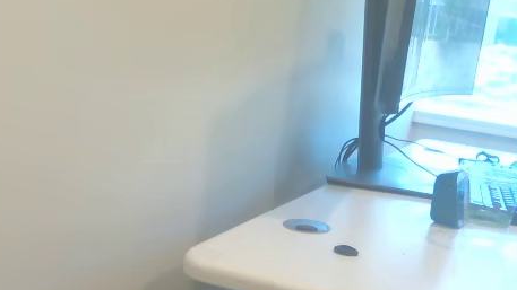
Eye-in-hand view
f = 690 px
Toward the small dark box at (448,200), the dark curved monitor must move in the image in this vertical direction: down.
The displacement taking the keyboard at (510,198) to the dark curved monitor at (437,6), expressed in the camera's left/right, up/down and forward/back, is 13 cm to the left, 34 cm up and 1 cm forward.
